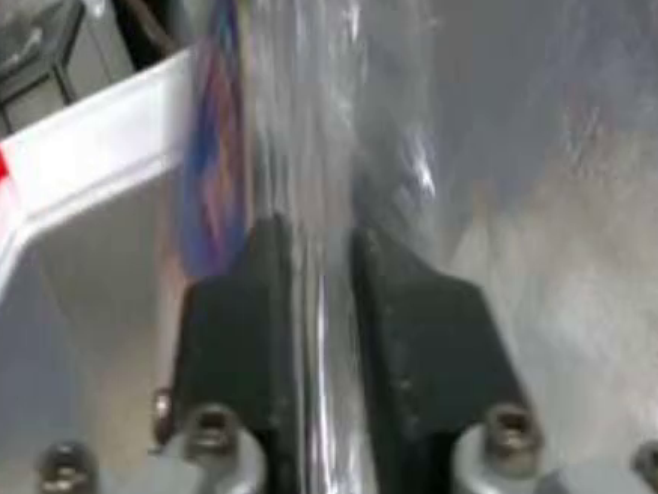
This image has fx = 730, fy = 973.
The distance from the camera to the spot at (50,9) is 186 centimetres.
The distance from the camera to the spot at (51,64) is 162 centimetres.
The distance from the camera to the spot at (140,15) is 246 centimetres.
